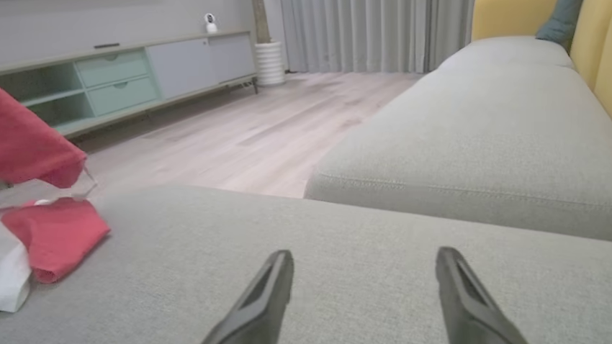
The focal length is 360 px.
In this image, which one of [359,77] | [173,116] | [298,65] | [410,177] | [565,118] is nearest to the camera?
[410,177]

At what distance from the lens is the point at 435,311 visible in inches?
8.96

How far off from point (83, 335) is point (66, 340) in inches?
0.52

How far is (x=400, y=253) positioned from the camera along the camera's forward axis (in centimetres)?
30.6

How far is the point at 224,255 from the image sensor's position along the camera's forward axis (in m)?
0.35

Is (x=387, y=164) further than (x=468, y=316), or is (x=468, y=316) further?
(x=387, y=164)

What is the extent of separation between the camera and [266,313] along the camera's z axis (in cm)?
8.3

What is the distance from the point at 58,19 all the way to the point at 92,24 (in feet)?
0.65

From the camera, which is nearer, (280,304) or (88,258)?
(280,304)

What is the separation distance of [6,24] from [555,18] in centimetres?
292.9

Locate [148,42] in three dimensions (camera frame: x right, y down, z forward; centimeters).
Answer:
(-93.2, -76.2, 243.2)

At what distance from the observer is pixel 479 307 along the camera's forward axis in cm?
7.4

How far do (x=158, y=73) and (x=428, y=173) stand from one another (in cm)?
231.9

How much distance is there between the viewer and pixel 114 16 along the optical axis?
2654mm

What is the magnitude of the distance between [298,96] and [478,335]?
10.160ft

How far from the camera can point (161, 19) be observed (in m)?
2.94

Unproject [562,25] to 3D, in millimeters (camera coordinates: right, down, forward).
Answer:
(1374, -800, 1847)

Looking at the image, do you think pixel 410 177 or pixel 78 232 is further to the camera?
pixel 410 177

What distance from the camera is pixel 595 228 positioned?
41.6cm

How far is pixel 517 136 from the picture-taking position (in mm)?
585

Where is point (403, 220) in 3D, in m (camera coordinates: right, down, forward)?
(0.108, 0.053, 0.383)

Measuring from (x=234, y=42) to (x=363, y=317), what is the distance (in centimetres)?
309.2

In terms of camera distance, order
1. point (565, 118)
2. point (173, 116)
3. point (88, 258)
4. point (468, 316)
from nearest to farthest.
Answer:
point (468, 316) → point (88, 258) → point (565, 118) → point (173, 116)
